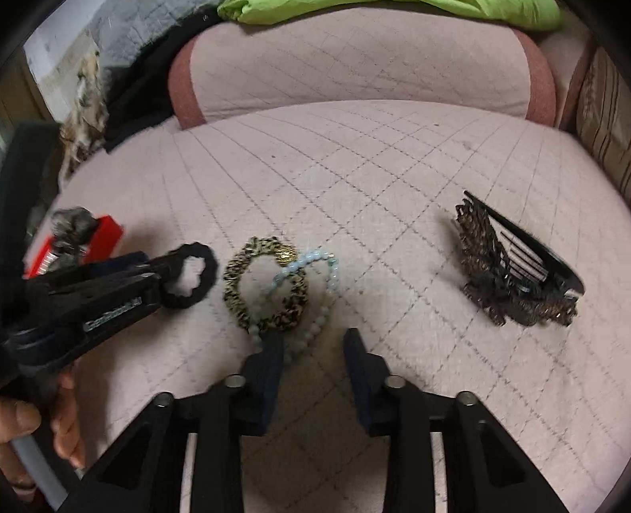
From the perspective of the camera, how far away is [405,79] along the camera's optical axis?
11.75 inches

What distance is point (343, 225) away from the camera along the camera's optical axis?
0.544 ft

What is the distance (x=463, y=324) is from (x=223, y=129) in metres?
0.382

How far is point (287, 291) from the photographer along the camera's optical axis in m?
0.143

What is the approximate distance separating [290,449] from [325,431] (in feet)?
0.065

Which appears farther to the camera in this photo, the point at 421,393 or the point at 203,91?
the point at 203,91

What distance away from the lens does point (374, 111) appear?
27.5cm

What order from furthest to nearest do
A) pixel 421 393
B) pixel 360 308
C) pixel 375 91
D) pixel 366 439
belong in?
pixel 375 91 → pixel 360 308 → pixel 366 439 → pixel 421 393

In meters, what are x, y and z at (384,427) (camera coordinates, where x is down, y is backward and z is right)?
(0.052, -0.059, 0.021)

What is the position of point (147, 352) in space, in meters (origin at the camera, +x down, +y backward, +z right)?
(0.065, -0.131, -0.117)

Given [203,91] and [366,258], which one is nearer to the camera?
[366,258]

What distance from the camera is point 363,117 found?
0.863 feet

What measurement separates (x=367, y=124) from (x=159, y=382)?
0.310m

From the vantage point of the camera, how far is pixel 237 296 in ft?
0.475

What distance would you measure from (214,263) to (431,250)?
0.481 feet

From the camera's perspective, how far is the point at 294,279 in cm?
14.5

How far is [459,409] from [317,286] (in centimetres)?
10.2

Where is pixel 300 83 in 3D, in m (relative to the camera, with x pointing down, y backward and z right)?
(-0.288, -0.335, -0.023)

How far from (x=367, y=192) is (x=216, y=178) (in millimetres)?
153

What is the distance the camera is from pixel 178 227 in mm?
196

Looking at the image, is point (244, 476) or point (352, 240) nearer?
point (244, 476)

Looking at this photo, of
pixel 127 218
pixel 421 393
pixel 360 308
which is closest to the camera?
pixel 421 393

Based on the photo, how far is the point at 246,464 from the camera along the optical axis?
88 millimetres
